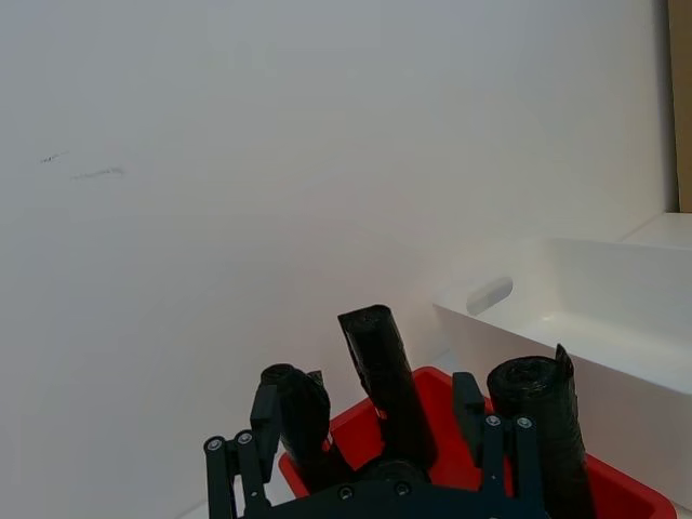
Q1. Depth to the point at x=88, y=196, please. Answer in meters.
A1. 0.372 m

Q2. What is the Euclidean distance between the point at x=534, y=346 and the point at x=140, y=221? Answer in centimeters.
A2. 36.5 cm

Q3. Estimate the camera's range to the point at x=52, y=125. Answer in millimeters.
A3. 355 mm

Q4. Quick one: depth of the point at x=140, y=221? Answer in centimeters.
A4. 39.4 cm

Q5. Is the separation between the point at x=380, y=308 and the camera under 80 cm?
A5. Yes

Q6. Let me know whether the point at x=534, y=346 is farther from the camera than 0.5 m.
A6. No

